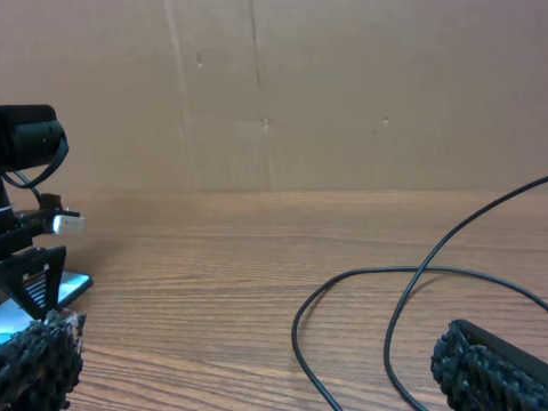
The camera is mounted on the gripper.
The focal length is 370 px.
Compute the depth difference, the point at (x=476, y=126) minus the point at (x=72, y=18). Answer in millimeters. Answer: -83 mm
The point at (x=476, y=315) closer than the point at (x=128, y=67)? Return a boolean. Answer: true
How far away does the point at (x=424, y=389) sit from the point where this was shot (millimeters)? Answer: 280 mm
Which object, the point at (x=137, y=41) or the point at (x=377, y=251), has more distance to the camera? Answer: the point at (x=137, y=41)
